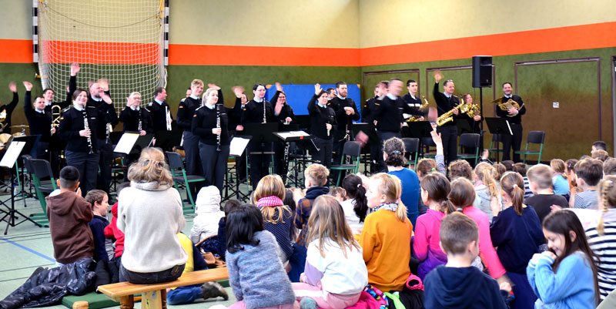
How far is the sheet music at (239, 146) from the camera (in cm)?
930.5
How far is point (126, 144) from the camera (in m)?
9.016
